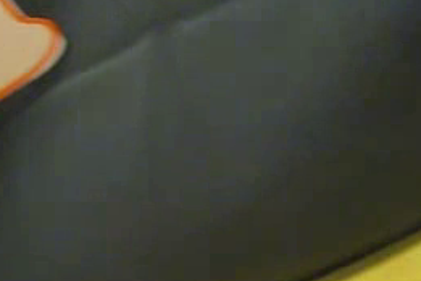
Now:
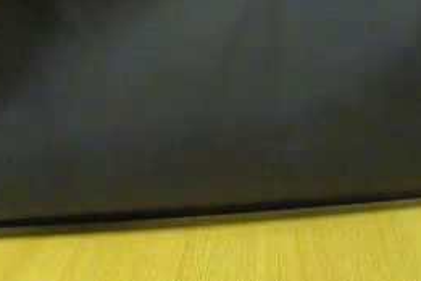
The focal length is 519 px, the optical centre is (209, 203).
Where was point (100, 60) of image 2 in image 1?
[24, 200]
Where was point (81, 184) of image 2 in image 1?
out of view
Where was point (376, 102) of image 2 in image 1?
[337, 145]
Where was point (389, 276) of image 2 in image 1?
out of view
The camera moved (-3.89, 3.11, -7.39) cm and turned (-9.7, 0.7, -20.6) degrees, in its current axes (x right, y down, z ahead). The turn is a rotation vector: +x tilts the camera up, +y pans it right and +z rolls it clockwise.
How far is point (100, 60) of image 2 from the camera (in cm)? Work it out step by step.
Same point in image 1: (24, 200)
Lens distortion: too large to triangulate
Depth ≈ 54.7 cm
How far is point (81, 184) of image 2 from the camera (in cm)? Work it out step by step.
Same point in image 1: out of view, so can't triangulate
Depth ≈ 63.5 cm
